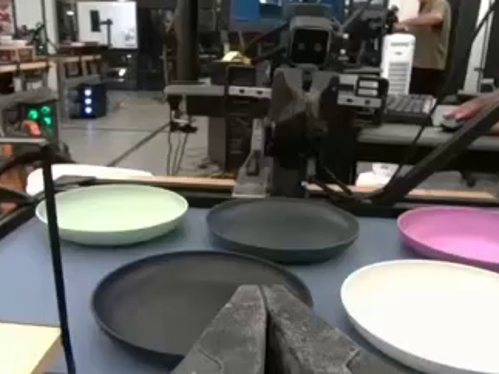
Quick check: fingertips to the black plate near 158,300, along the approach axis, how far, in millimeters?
Around 328 mm to go.
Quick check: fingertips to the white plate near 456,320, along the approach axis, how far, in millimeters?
Around 297 mm to go.
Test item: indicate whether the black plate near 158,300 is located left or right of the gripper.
I'm going with left.
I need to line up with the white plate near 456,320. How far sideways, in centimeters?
Best guess: 20.5 cm right.
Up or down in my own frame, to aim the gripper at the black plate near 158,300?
Go down.
